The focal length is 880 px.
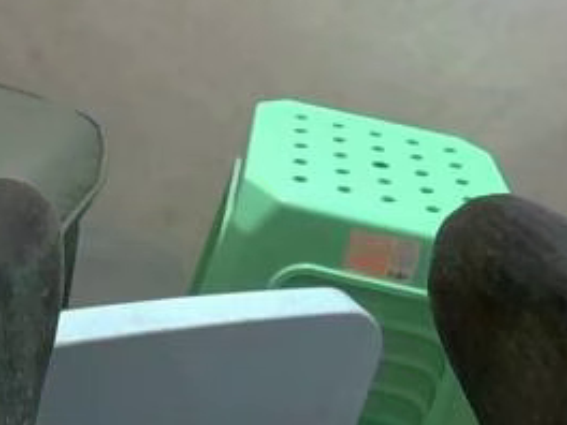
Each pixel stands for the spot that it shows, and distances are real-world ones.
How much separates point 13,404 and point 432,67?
3.177ft

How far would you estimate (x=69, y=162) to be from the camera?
0.781 metres

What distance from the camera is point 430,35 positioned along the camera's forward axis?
0.993m

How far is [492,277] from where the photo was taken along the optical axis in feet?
0.296

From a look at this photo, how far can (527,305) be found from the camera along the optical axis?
0.082 metres

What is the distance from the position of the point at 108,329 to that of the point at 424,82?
2.197ft

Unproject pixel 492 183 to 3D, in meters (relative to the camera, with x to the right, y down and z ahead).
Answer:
(0.203, -0.029, 0.874)

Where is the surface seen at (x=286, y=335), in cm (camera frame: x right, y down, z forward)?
(0.1, 7.0, 49.8)

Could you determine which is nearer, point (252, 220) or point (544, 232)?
point (544, 232)

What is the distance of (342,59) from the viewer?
102.8 centimetres

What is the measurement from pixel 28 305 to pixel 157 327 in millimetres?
369

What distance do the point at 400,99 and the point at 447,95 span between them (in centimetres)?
5.4

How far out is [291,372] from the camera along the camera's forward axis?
0.507 m

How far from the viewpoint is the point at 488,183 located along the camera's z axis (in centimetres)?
87.1

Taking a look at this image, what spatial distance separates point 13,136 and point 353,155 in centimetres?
32.7

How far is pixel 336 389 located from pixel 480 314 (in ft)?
1.475

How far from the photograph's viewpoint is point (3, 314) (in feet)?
0.231

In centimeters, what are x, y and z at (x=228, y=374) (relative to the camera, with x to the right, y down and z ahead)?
(-3.1, 8.9, 48.0)

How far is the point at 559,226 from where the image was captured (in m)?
0.091
